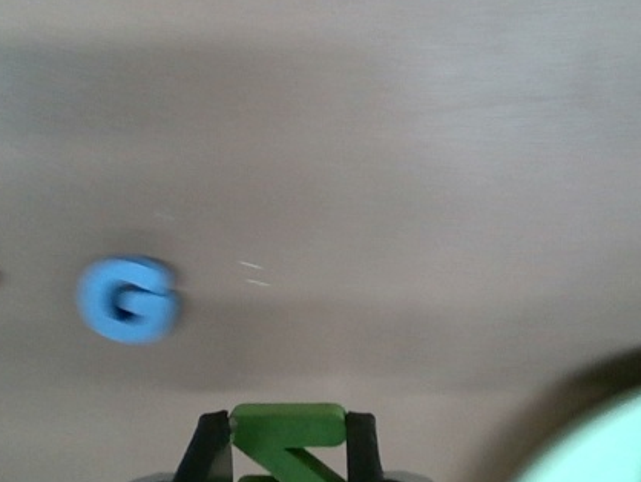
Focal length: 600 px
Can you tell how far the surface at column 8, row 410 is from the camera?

About 0.231 meters

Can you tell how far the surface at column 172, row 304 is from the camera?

About 0.216 meters

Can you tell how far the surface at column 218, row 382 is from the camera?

About 0.228 meters

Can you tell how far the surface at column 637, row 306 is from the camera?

About 0.220 meters

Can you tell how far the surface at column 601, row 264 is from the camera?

About 0.216 meters

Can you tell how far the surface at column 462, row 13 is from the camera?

About 0.194 meters

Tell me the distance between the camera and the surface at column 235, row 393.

About 0.229 meters

